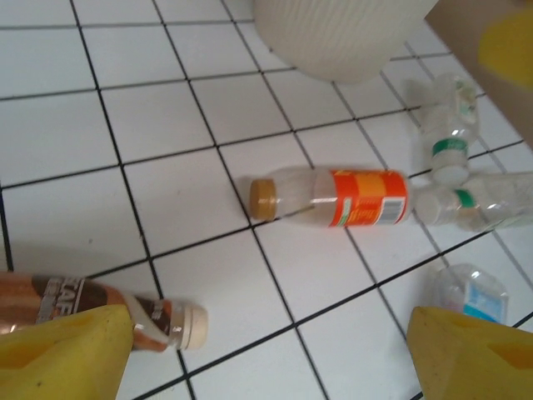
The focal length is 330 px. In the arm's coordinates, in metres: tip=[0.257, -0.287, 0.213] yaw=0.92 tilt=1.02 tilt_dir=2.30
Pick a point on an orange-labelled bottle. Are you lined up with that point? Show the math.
Orange-labelled bottle: pixel (333, 199)
Spot straight below the gripper: (192, 368)
Gap right in the image ≈ 0.107 m
Gap up in the image ≈ 0.139 m
Image right, in the arm's axes = (cos(yaw), sin(yaw)) = (cos(0.92), sin(0.92)) = (0.606, 0.796)
Image up, in the arm's axes = (-sin(yaw), cos(yaw)) = (-0.796, 0.606)
Move = gap right × image right + gap up × image up = 0.107 × (0.606, 0.796) + 0.139 × (-0.796, 0.606) = (-0.046, 0.169) m
Goal = tip + move = (0.257, -0.287) + (-0.046, 0.169) = (0.211, -0.118) m
Distance to move = √((-0.046)² + 0.169²) = 0.175 m
Lined up (within 0.02 m)? 0.175 ≥ 0.02, so no
